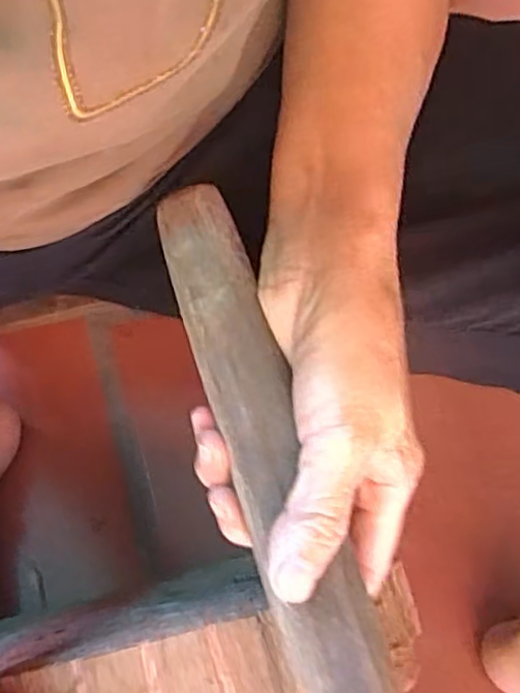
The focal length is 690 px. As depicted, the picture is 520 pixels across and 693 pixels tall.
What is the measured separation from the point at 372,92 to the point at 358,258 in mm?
75

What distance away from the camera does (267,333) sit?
0.922 ft

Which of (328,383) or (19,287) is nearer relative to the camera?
(328,383)

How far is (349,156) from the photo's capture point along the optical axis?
28.2 centimetres

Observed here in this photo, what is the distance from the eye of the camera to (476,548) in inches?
23.39

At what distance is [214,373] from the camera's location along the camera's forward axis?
277 millimetres

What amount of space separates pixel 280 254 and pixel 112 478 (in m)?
0.346

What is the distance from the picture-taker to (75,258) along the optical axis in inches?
15.38

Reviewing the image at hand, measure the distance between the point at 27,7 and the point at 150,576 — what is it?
17.70 inches

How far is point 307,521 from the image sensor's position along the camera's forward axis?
0.247m

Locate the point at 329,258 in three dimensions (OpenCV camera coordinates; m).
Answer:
(0.023, -0.032, 0.267)

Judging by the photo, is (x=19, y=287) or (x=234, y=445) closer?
(x=234, y=445)

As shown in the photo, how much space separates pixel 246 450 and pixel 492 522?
38.6 cm

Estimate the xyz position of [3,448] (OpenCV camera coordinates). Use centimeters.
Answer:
(-20.4, 8.1, 51.5)

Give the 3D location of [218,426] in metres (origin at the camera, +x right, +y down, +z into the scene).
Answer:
(-0.019, 0.033, 0.282)

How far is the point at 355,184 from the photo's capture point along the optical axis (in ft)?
0.910

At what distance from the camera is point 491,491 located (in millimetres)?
597

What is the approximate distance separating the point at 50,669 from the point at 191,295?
19.3cm

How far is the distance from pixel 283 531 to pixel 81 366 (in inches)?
14.85

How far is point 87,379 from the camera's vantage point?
0.585 metres
